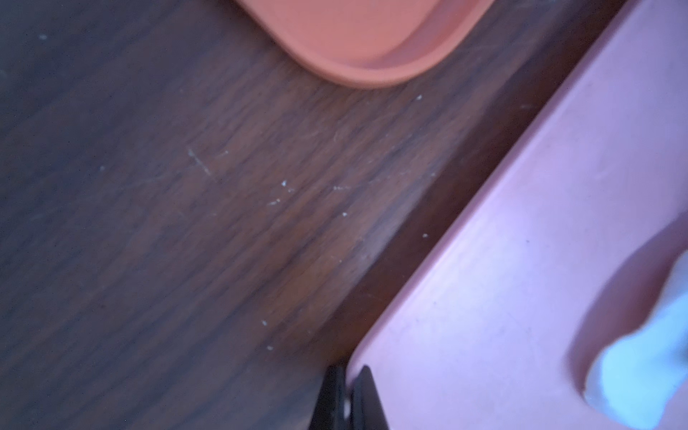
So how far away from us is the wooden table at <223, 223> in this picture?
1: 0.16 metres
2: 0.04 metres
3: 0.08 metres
3
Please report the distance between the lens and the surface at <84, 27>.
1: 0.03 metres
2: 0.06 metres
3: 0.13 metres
2
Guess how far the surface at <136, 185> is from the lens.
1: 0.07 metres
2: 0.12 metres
1
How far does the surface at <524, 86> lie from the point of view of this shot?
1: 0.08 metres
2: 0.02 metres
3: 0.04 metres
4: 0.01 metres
1
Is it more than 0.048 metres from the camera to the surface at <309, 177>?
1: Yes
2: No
1
